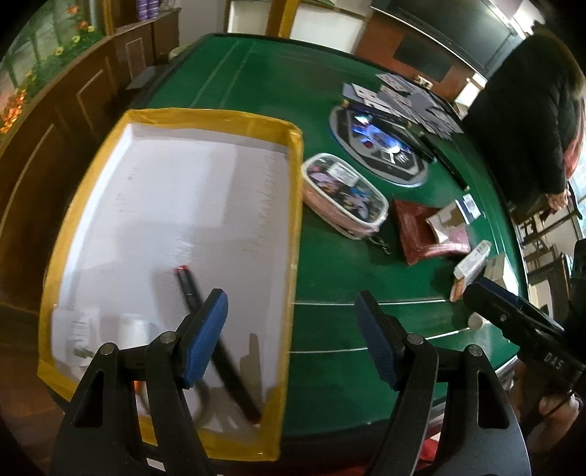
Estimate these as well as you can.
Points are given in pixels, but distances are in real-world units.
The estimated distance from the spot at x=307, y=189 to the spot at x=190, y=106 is 23.6 centimeters.
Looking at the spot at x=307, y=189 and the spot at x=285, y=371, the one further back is the spot at x=307, y=189.
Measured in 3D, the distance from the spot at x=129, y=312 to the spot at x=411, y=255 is 29.4 centimeters.
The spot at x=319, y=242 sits 23.3 centimeters from the camera.
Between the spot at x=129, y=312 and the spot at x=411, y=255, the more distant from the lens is the spot at x=411, y=255.
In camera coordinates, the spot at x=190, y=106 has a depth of 27.9 centimeters.
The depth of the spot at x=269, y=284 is 20.1 centimeters.
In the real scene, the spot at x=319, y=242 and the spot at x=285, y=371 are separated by 13.3 centimeters, point to point.
